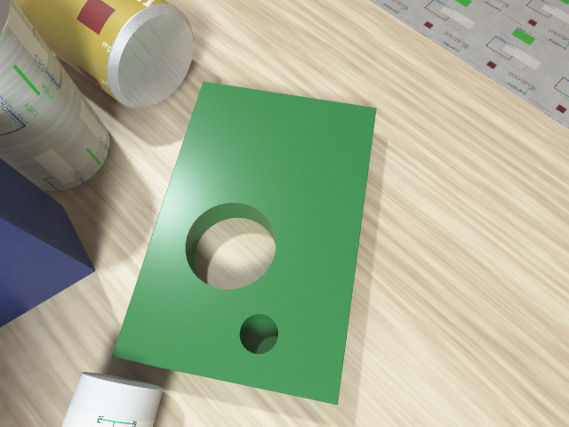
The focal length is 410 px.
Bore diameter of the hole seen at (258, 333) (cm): 2.1 centimeters
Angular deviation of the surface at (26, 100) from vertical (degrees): 0°
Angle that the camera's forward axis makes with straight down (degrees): 22°
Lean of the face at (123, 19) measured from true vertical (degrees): 81°
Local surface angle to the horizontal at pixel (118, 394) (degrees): 20°
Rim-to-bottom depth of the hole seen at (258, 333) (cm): 2.0 centimeters
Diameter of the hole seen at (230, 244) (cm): 5.3 centimeters
